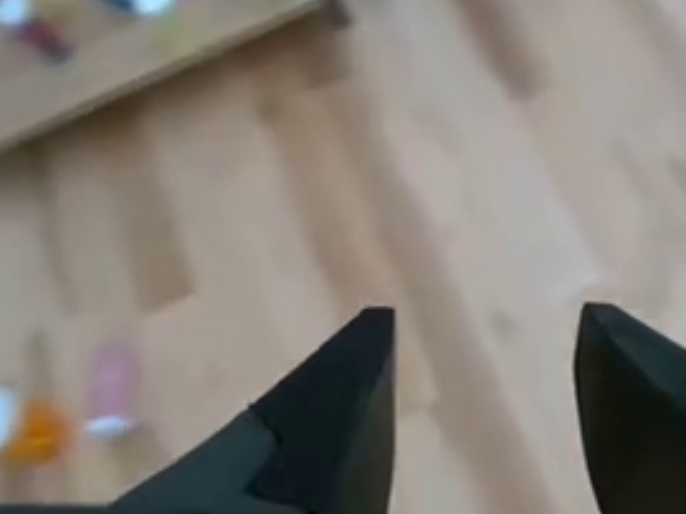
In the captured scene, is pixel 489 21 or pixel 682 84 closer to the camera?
pixel 682 84

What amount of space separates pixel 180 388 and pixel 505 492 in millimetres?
231

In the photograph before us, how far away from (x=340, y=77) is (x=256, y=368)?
232mm

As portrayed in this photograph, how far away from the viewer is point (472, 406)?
0.525 metres

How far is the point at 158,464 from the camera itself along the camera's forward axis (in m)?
0.570

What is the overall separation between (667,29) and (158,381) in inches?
17.53

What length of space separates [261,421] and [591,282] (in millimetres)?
487

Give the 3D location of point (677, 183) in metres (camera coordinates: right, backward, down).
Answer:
(0.227, -0.536, -0.050)

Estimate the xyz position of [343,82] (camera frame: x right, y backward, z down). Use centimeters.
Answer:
(0.1, -63.5, -13.7)

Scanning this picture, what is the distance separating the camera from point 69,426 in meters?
0.598

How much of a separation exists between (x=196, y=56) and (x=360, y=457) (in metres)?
0.586

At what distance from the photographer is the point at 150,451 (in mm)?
574

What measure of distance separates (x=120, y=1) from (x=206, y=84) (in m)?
0.092

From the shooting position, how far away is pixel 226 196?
2.059ft

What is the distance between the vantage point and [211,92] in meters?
0.665

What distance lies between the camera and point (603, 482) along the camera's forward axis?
3.61 inches

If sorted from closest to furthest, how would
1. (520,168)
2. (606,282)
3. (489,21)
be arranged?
(606,282), (520,168), (489,21)

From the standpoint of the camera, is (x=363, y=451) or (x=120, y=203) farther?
(x=120, y=203)

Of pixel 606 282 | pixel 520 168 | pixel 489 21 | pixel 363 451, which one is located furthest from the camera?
pixel 489 21

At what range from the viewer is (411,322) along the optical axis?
555mm

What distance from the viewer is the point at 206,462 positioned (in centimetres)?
6.8

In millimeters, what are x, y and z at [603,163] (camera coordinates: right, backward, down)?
(182, -555, -65)
